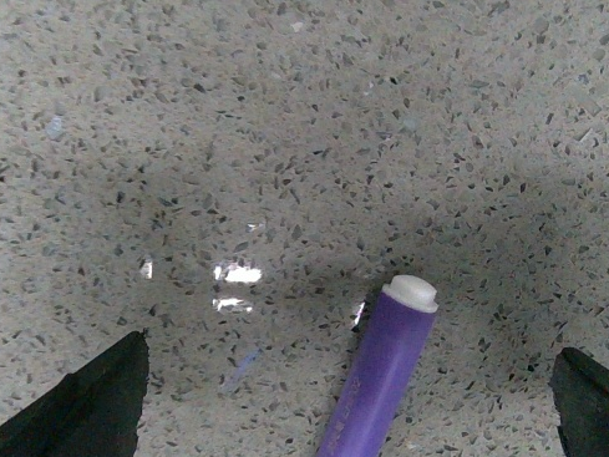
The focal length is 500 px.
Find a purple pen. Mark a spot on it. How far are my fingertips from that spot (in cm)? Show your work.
Where the fingertips would meet: at (348, 349), depth ≈ 10.2 cm
Purple pen: at (402, 318), depth ≈ 12.2 cm
Ahead = object depth - fingertip depth = 12.2 - 10.2 = 2.0 cm
Right of the fingertips ≈ 1.5 cm
Down from the fingertips ≈ -0.3 cm
Total distance = √(ahead² + right² + down²) = √(2.0² + 1.5² + (-0.3)²) = 2.5 cm
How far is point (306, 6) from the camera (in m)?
0.122
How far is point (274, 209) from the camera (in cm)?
13.0
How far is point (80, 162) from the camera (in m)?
0.127
